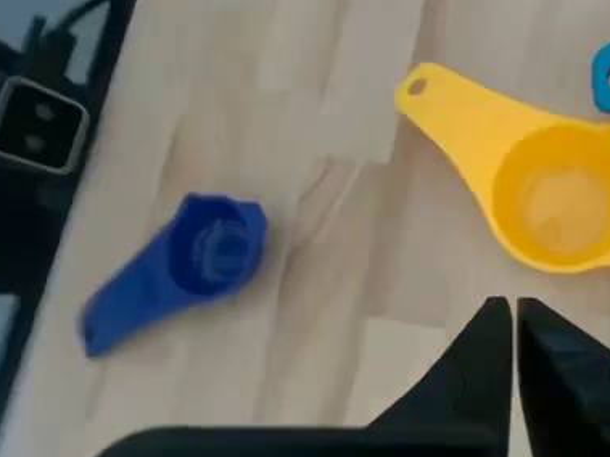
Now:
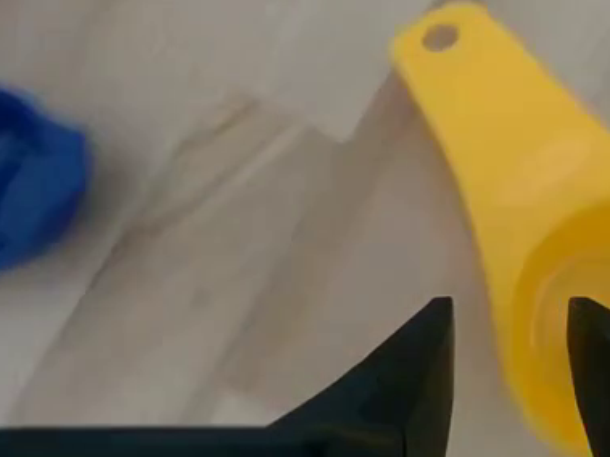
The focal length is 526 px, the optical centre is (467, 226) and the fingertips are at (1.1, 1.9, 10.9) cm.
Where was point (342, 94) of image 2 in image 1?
[377, 137]
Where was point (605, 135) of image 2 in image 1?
[516, 105]
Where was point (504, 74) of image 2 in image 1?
[455, 93]
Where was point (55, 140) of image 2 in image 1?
[246, 213]
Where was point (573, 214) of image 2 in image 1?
[509, 150]
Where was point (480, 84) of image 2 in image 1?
[444, 103]
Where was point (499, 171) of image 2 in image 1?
[466, 143]
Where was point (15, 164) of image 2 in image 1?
[229, 233]
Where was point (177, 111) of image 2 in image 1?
[293, 179]
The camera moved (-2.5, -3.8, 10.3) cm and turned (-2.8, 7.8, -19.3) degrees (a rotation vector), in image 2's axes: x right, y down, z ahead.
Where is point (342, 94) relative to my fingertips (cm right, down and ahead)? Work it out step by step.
In image 1: (377, 137)
Lens distortion: small
With the camera's turn undone = (377, 137) rotated by (2.8, -7.8, 19.3) degrees = (342, 70)
Shift in y = 70 - 94 = -24 px
Pixels from centre = 70 - 226 = -156 px
Depth = (focal length * move down - pixels from centre * move ahead) / shift = (526 * (-3.8) - (-156) * 10.3) / (-24) = (-1998.8 - (-1606.8)) / (-24) = -392 / (-24) = 16.3 cm
Right of the camera = (x - centre x) * depth / focal length = (342 - 467) * 16.3 / 526 = -3.9 cm
Down from the camera = (y - centre y) * depth / focal length = (94 - 226) * 16.3 / 526 = -4.1 cm
From the fingertips = (right, down, depth) - fingertips = (-3.9, -4.1, 16.3) - (1.1, 1.9, 10.9) = (-5.0, -6.0, 5.4) cm
Is that point where the fingertips would close? no
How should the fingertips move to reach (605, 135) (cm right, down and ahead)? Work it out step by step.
In image 1: (516, 105)
Lens distortion: small
With the camera's turn undone = (516, 105) rotated by (2.8, -7.8, 19.3) degrees = (487, 90)
Shift in x = 487 - 605 = -118 px
Pixels from centre = 487 - 467 = 20 px
Depth = (focal length * move right - pixels from centre * move ahead) / shift = (526 * (-2.5) - 20 * 10.3) / (-118) = (-1315 - 206) / (-118) = -1521 / (-118) = 12.9 cm
Right of the camera = (x - centre x) * depth / focal length = (605 - 467) * 12.9 / 526 = 3.4 cm
Down from the camera = (y - centre y) * depth / focal length = (135 - 226) * 12.9 / 526 = -2.2 cm
From the fingertips = (right, down, depth) - fingertips = (3.4, -2.2, 12.9) - (1.1, 1.9, 10.9) = (2.3, -4.1, 2.0) cm
Is that point where the fingertips would close? no
